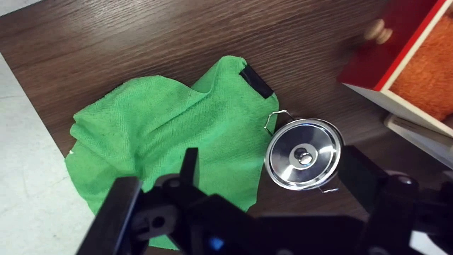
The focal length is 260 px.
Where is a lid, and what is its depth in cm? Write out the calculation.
Pixel: (282, 156)
Opposite edges: (294, 190), (312, 118)
Apparent size = √((312 - 294)² + (190 - 118)²) = 74 px
Physical size ≈ 10.1 cm
Depth = focal length × physical size / apparent size = 260 × 10.1 / 74 = 35.5 cm
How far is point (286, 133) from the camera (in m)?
0.328
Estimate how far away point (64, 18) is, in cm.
29.2
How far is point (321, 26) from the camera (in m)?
0.313
